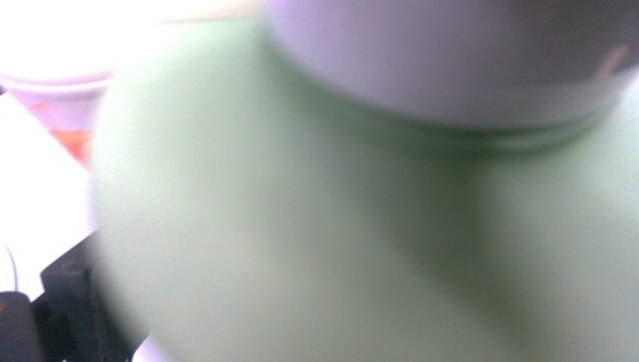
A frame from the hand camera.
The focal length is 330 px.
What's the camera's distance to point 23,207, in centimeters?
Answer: 24.1
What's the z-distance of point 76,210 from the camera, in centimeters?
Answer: 24.0
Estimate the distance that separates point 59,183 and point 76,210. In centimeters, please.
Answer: 3.3
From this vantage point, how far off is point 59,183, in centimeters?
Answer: 25.3
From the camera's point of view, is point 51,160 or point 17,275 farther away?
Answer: point 51,160
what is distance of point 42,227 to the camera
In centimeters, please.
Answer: 23.3
